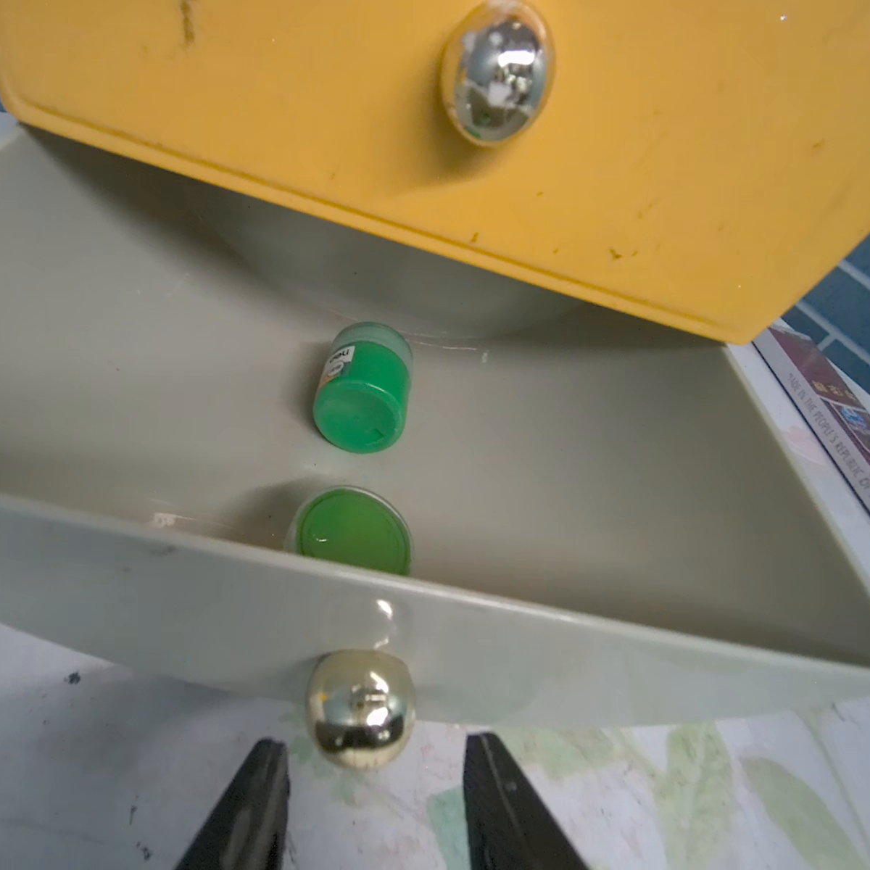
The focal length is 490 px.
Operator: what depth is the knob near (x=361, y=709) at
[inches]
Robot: Approximately 3 in
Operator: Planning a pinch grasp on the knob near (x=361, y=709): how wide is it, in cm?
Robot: Approximately 2 cm
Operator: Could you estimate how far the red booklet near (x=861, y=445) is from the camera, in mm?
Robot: Approximately 330 mm
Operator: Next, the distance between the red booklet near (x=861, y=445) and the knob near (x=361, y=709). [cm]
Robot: Approximately 42 cm
